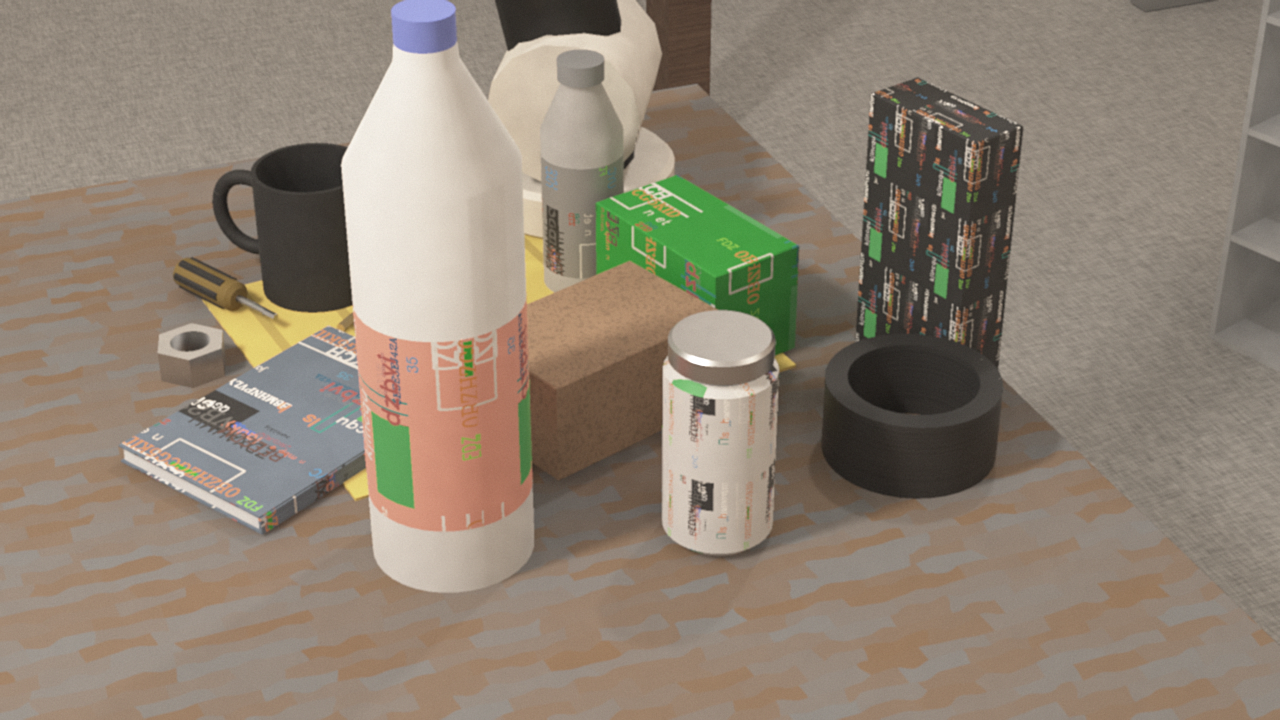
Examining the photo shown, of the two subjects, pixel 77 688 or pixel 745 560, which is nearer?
pixel 77 688

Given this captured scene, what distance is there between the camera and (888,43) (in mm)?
3262

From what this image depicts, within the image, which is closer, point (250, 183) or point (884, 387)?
point (884, 387)

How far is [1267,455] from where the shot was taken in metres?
2.30

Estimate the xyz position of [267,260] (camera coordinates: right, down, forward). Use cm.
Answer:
(-24.0, -6.4, 135.9)

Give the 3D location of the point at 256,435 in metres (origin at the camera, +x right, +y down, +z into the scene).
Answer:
(-0.222, 0.044, 1.222)

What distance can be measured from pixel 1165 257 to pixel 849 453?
1590mm

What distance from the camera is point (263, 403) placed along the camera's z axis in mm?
1251

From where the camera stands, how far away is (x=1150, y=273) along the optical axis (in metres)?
2.64

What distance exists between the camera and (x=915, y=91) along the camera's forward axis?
4.080 ft

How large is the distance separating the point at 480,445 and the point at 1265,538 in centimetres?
131.7

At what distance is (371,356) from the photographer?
1059 millimetres

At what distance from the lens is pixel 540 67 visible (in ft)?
4.56

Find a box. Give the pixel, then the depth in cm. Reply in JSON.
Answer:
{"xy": [937, 217], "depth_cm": 123.0}

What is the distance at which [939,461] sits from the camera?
1.18 meters

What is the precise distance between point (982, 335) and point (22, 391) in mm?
583

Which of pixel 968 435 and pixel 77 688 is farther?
pixel 968 435

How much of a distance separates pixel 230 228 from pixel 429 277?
41.5cm
